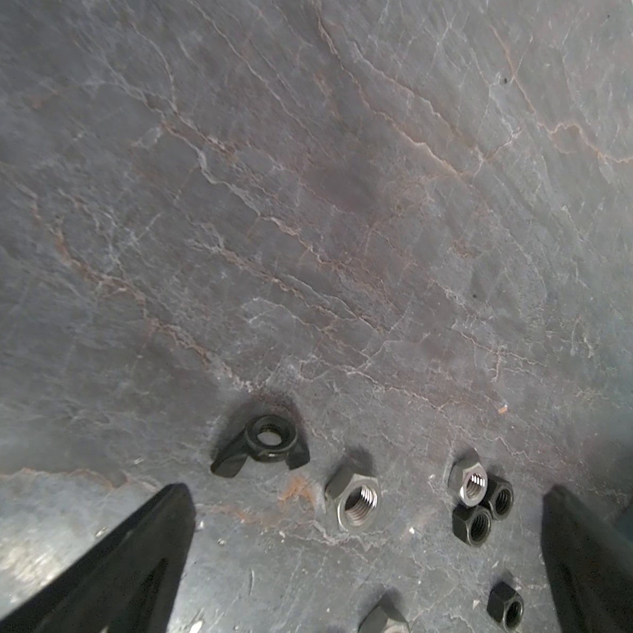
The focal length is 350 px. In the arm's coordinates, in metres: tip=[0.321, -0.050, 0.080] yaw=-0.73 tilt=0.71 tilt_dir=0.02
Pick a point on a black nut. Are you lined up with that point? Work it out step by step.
Black nut: pixel (470, 519)
Where the gripper would land if lowered vertically: (290, 444)
Gap right in the image ≈ 0.106 m
Gap up in the image ≈ -0.062 m
Image right, in the arm's axes = (cos(yaw), sin(yaw)) = (cos(-0.73), sin(-0.73)) = (0.745, -0.667)
Image up, in the arm's axes = (-sin(yaw), cos(yaw)) = (0.667, 0.745)
Move = gap right * image right + gap up * image up = 0.106 * (0.745, -0.667) + (-0.062) * (0.667, 0.745) = (0.038, -0.117) m
Target = tip + move = (0.321, -0.050) + (0.038, -0.117) = (0.359, -0.167) m
Distance to move = sqrt(0.038^2 + (-0.117)^2) = 0.123 m
Lined up (within 0.02 m)? 0.123 >= 0.02, so no
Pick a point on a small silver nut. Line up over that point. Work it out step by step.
Small silver nut: pixel (351, 491)
Where the gripper would land if lowered vertically: (290, 444)
Gap right in the image ≈ 0.029 m
Gap up in the image ≈ -0.026 m
Image right, in the arm's axes = (cos(yaw), sin(yaw)) = (cos(-0.73), sin(-0.73)) = (0.745, -0.667)
Image up, in the arm's axes = (-sin(yaw), cos(yaw)) = (0.667, 0.745)
Move = gap right * image right + gap up * image up = 0.029 * (0.745, -0.667) + (-0.026) * (0.667, 0.745) = (0.004, -0.039) m
Target = tip + move = (0.321, -0.050) + (0.004, -0.039) = (0.325, -0.089) m
Distance to move = sqrt(0.004^2 + (-0.039)^2) = 0.039 m
Already lined up (within 0.02 m)? 0.039 >= 0.02, so no
